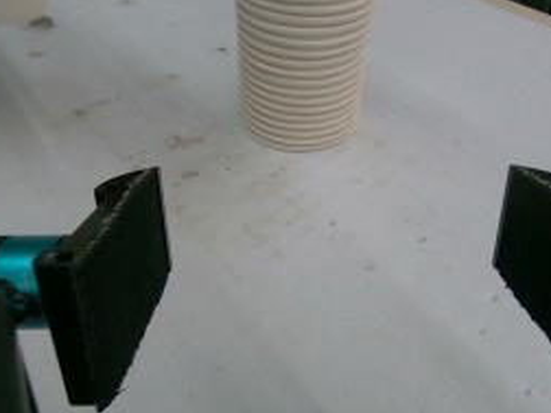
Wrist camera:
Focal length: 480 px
> Looking at this photo, is the spot at (158, 132) farther from the camera than the spot at (112, 77)? Yes or no?
no
> Looking at this photo, is the spot at (423, 248) farther from the camera than the spot at (84, 57)? Yes or no?
no
> Looking at this photo, is the spot at (22, 313) farther from the camera than the spot at (106, 95)? Yes or no?
no
> What's the depth of the spot at (407, 123) in this frame? I need it in centimeters. No need to be exact. Spell it out.
thirty centimetres
> What's the straight distance from the spot at (407, 123) over to the spot at (84, 57)? I need it in centimeters. No need to be exact. Spell it out.
twenty-four centimetres
> Please determine how far apart the spot at (158, 132) and the spot at (112, 77) are. I need it in centimeters. No need to be exact. Spell it out.
eight centimetres
